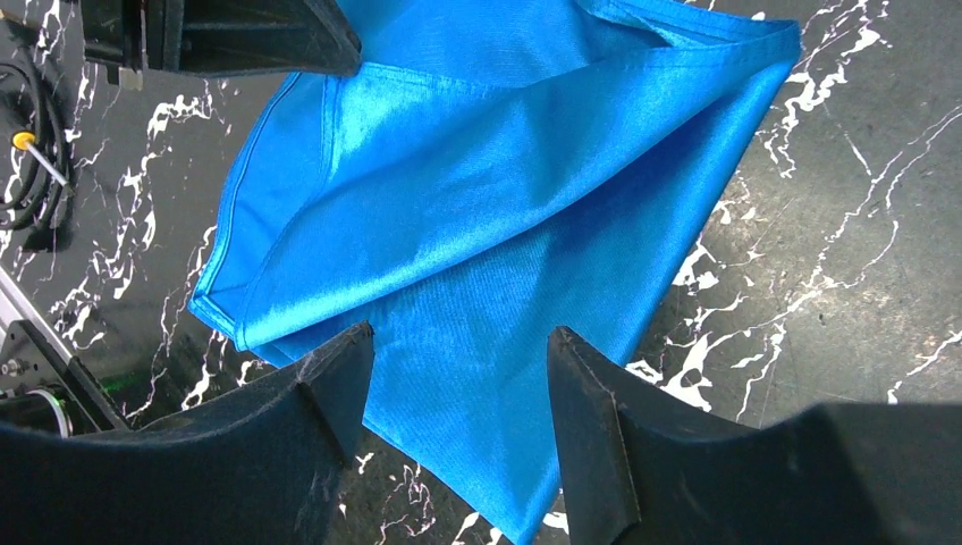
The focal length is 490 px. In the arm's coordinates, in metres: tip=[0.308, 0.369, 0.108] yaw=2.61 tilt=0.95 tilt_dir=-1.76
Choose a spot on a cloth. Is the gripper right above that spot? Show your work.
Cloth: pixel (472, 192)
Going straight down, the gripper lands at: (539, 315)
Error right in the picture ≈ -0.022 m
Error up in the picture ≈ 0.053 m
Picture right, in the arm's axes = (cos(yaw), sin(yaw)) = (cos(2.61), sin(2.61)) = (-0.862, 0.507)
Picture up, in the arm's axes = (-sin(yaw), cos(yaw)) = (-0.507, -0.862)
Move = error right * picture right + error up * picture up = -0.022 * (-0.862, 0.507) + 0.053 * (-0.507, -0.862) = (-0.008, -0.057) m
New position = tip + move = (0.308, 0.369) + (-0.008, -0.057) = (0.300, 0.312) m
Distance to move = sqrt((-0.008)^2 + (-0.057)^2) = 0.058 m
Lined up (within 0.02 m)? 0.058 >= 0.02, so no
